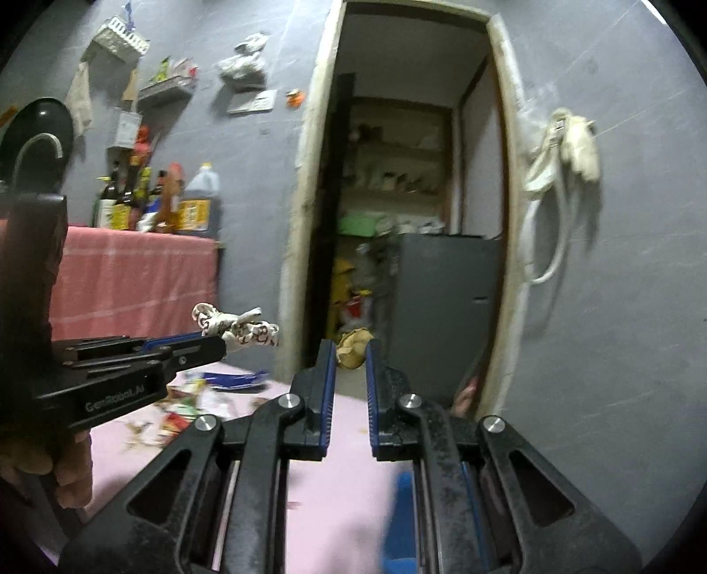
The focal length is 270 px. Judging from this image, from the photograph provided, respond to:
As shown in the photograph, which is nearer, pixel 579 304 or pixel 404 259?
pixel 579 304

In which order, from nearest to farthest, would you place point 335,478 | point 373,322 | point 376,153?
point 335,478, point 373,322, point 376,153

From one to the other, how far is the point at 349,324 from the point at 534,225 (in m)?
1.221

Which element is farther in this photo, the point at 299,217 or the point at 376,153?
the point at 376,153

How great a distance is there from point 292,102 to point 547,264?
964 millimetres

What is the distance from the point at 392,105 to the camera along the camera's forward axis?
1891 millimetres

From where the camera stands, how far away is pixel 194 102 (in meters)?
0.752

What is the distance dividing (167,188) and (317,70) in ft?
2.061

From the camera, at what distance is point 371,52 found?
4.420ft

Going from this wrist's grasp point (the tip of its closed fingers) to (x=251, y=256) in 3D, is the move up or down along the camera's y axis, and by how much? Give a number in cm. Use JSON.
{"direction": "up", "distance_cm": 10.9}

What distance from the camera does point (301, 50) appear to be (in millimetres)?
714

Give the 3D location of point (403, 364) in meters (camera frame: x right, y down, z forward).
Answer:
(0.240, 0.367, 1.136)

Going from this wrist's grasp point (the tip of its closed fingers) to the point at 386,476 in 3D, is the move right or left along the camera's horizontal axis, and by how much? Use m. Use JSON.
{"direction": "right", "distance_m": 0.039}

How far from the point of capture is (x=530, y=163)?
0.672m

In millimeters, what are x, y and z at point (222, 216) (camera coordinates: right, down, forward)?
(-397, -201, 773)

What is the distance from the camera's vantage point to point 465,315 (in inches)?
43.90

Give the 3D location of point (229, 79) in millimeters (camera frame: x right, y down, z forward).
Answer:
(-409, -687, 670)

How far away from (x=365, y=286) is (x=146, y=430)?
162.1 cm

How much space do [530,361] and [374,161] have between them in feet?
5.847

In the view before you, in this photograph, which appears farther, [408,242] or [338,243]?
[338,243]

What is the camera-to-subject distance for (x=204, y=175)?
2.331ft

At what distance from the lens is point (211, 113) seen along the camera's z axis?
749mm

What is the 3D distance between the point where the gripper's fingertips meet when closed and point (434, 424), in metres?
0.068

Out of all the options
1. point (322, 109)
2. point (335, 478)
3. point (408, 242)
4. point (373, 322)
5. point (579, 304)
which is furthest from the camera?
point (373, 322)

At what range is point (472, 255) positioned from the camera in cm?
109.8

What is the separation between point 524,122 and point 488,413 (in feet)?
3.249

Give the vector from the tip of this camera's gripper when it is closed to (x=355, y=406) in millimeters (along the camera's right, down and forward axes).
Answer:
(9, 149, 239)
